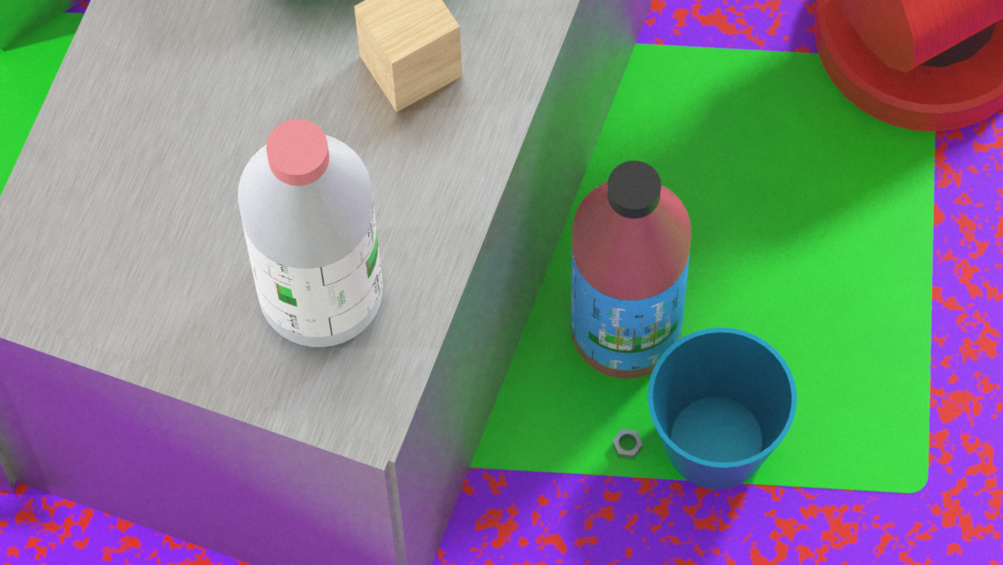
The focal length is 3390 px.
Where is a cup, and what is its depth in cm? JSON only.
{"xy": [721, 405], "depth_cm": 207.3}
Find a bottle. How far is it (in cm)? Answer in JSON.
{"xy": [628, 272], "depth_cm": 193.8}
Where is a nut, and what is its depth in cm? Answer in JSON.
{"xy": [627, 435], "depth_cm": 206.5}
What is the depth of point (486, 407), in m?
2.051
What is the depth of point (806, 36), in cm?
217.3
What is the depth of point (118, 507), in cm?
203.4
